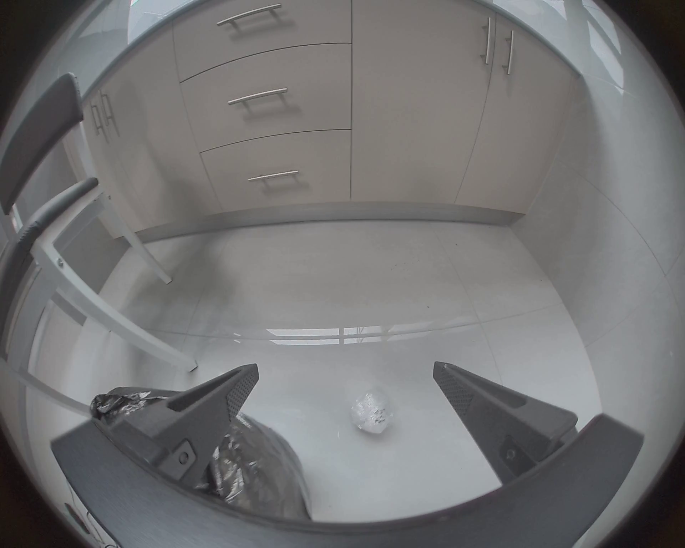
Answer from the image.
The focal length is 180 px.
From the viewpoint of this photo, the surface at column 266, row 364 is 36.9 cm away.
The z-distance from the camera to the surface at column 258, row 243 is 63.0 cm.
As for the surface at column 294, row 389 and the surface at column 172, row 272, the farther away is the surface at column 172, row 272.
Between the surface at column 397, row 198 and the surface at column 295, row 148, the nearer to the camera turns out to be the surface at column 295, row 148.
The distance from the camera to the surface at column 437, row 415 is 29.1 cm.
